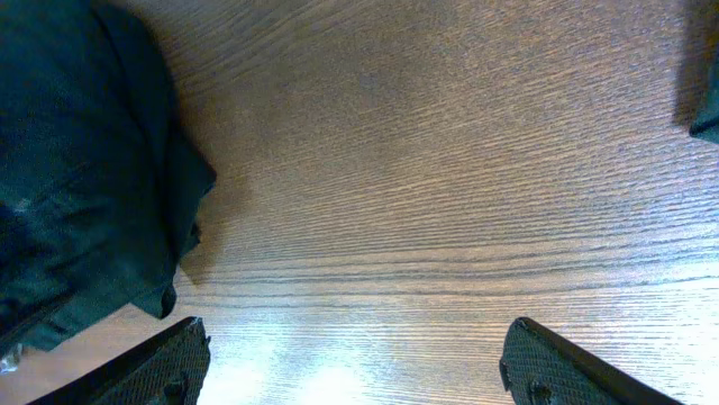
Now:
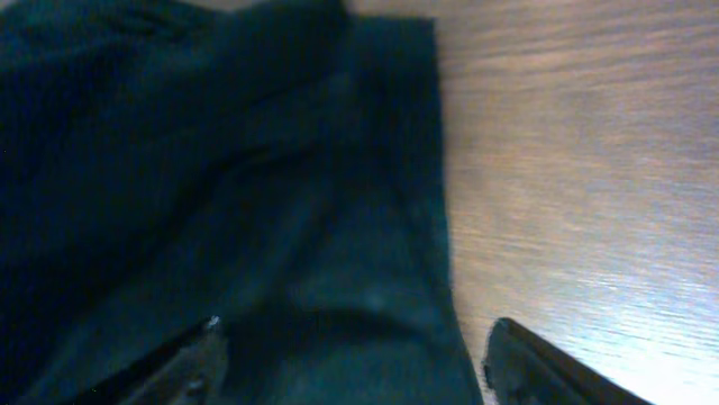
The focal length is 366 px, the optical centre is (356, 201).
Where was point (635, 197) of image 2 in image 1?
[489, 45]
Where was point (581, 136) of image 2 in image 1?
[440, 15]
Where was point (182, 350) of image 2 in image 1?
on the gripper
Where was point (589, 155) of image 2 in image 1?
[450, 27]
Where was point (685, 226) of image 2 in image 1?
[529, 52]
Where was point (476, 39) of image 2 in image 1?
out of view
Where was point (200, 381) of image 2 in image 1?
on the gripper
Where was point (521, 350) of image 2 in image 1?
on the gripper
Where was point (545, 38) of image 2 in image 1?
out of view
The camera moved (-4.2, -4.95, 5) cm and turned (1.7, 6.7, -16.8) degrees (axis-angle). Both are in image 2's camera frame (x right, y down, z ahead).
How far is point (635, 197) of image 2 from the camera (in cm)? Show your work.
In image 1: (489, 45)
Lens distortion: small
Without the rotation = (489, 45) rotated by (-1.7, -6.7, 16.8) degrees = (477, 100)
Disparity in x = 477 - 635 = -158 px
Pixels from centre = 477 - 356 = 121 px
Depth = (focal length * move right - pixels from centre * move ahead) / disparity = (366 * (-4.2) - 121 * 5) / (-158) = (-1537.2 - 605) / (-158) = -2142.2 / (-158) = 13.6 cm
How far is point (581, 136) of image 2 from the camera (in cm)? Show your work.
In image 1: (440, 15)
Lens distortion: small
Without the rotation = (440, 15) rotated by (-1.7, -6.7, 16.8) degrees = (442, 58)
Disparity in x = 442 - 581 = -139 px
Pixels from centre = 442 - 356 = 86 px
Depth = (focal length * move right - pixels from centre * move ahead) / disparity = (366 * (-4.2) - 86 * 5) / (-139) = (-1537.2 - 430) / (-139) = -1967.2 / (-139) = 14.2 cm
